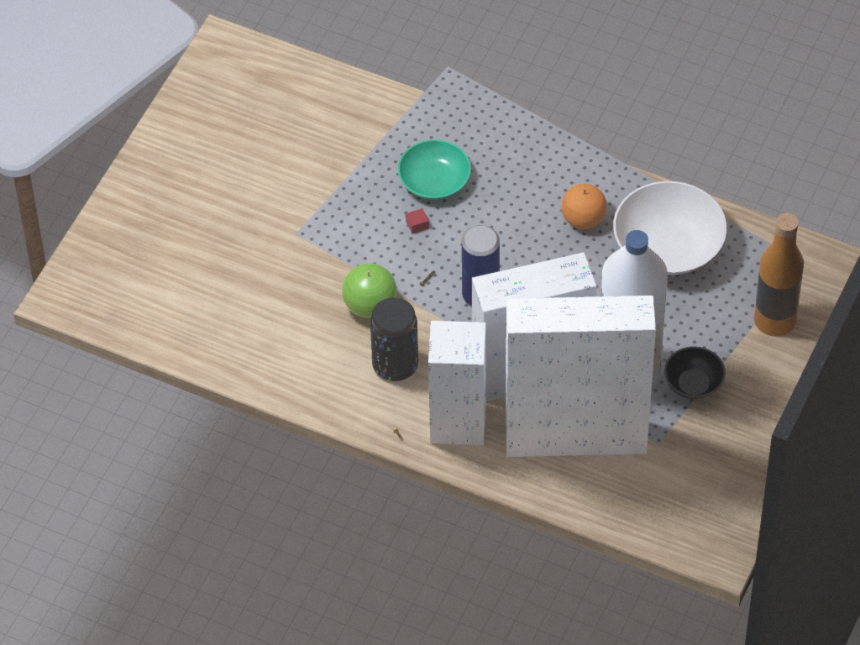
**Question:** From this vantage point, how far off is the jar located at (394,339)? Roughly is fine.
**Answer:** Around 4.7 m

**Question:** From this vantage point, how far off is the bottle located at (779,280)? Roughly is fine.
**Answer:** Around 4.7 m

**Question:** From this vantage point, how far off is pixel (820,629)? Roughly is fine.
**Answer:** Around 5.2 m

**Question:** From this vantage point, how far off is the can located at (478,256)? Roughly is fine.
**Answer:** Around 4.7 m

